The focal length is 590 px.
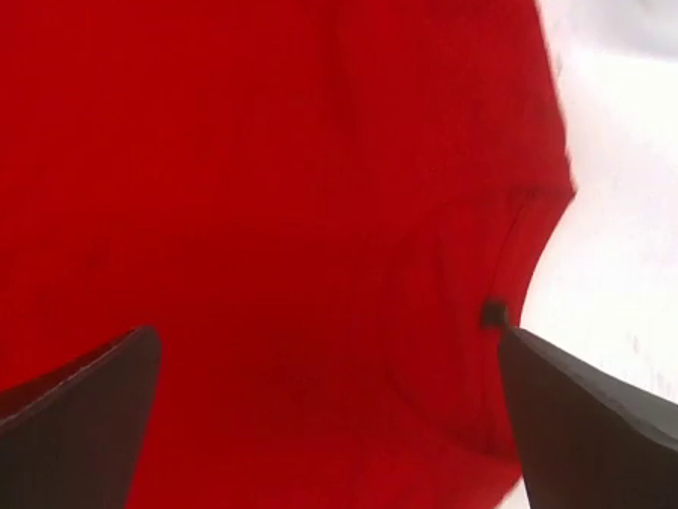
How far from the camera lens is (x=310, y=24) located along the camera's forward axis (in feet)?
1.14

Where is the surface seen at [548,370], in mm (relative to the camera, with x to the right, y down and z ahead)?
(42, 23, 117)

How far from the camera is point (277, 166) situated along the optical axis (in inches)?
13.26

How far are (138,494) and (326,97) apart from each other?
0.803 feet

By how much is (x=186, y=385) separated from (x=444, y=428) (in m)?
0.14

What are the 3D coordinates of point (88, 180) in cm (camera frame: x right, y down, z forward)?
(-14.3, -4.2, 33.3)

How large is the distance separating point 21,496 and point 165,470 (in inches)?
9.77

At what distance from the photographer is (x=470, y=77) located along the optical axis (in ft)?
1.13

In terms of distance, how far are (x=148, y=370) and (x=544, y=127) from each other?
0.909 feet

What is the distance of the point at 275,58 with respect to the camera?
0.34 meters

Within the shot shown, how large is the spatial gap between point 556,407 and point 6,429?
94 millimetres

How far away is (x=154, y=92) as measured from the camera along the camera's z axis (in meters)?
0.34

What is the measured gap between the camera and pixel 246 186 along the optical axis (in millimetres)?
335

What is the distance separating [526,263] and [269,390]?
15.9cm

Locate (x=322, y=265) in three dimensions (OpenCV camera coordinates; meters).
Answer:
(-0.009, 0.006, 0.330)

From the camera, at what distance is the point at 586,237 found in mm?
338

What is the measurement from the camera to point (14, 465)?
0.269 ft

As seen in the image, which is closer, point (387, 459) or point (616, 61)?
point (387, 459)

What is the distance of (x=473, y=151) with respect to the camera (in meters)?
0.34

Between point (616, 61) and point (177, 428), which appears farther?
point (616, 61)
